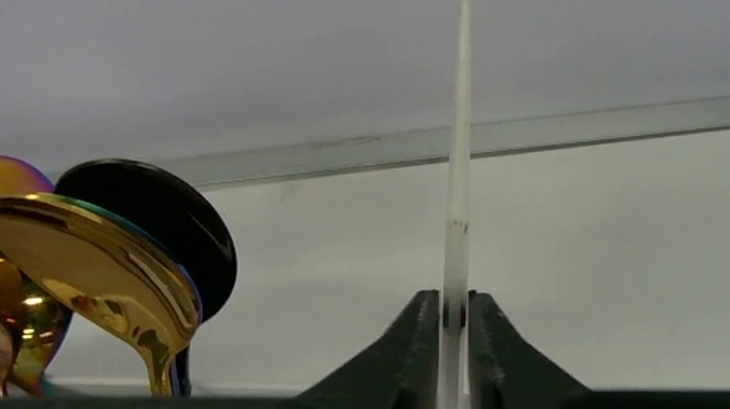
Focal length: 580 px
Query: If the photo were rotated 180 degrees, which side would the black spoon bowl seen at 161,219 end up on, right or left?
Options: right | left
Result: right
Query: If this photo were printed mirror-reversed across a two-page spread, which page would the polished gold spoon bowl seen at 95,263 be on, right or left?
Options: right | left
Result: right
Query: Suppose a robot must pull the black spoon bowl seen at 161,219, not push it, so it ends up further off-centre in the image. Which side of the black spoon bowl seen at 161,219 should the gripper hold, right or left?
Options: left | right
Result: left
